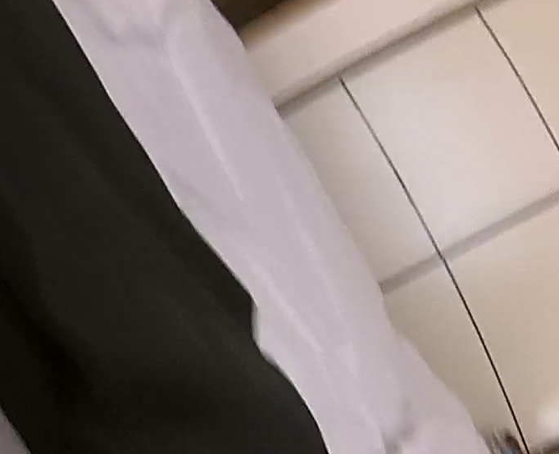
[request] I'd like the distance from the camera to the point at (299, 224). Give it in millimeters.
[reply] 813 mm
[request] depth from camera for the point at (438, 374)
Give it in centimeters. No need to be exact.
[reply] 220 cm
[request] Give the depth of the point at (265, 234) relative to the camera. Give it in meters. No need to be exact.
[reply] 0.64 m
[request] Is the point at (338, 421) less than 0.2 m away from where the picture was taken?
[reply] no
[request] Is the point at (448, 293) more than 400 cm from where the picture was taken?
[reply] no
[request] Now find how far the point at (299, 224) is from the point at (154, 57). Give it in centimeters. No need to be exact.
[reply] 30 cm
